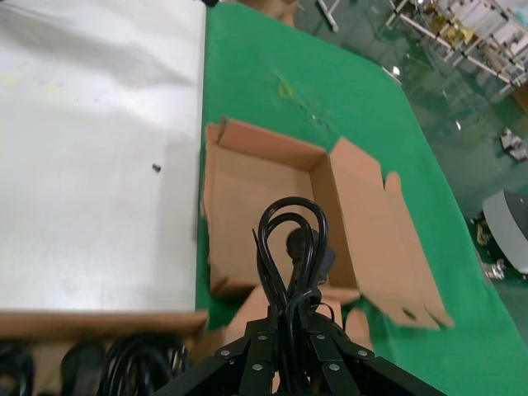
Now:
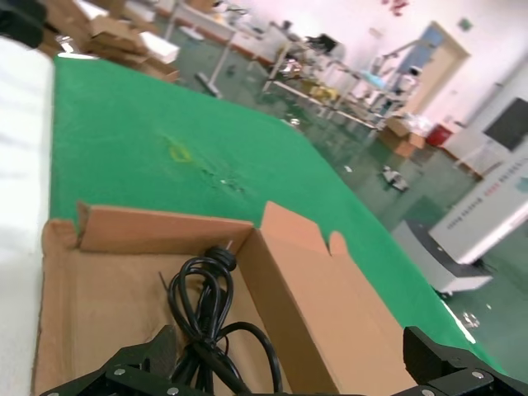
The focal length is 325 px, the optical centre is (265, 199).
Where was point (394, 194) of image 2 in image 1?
[507, 162]
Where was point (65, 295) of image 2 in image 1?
[211, 166]
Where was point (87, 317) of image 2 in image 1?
[220, 181]
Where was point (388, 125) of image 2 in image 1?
[527, 81]
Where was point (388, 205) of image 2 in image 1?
[494, 172]
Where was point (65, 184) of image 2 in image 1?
[211, 102]
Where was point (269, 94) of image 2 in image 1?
[391, 29]
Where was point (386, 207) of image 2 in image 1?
[491, 174]
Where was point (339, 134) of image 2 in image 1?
[463, 85]
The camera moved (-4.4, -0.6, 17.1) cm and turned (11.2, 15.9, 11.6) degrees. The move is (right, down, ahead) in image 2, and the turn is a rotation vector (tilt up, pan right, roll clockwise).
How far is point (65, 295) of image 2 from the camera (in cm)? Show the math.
In image 1: (211, 166)
Lens distortion: small
With the camera's turn undone = (211, 166) rotated by (-11.2, -15.9, -11.6) degrees = (112, 252)
Disparity in x = 112 − 65 = 47 px
Pixels from centre = 112 − 265 = -153 px
Depth = (focal length × move right − pixels from centre × move ahead) ÷ disparity = (325 × (-4.4) − (-153) × 17.1) ÷ 47 = (-1430 − (-2616.3)) ÷ 47 = 1186.3 ÷ 47 = 25.2 cm
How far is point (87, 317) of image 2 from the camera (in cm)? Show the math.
In image 1: (220, 181)
Lens distortion: small
With the camera's turn undone = (220, 181) rotated by (-11.2, -15.9, -11.6) degrees = (125, 266)
Disparity in y = 266 − 317 = -51 px
Pixels from centre = 266 − 199 = 67 px
Depth = (focal length × move down − pixels from centre × move ahead) ÷ disparity = (325 × (-0.6) − 67 × 17.1) ÷ (-51) = (-195 − 1145.7) ÷ (-51) = -1340.7 ÷ (-51) = 26.3 cm
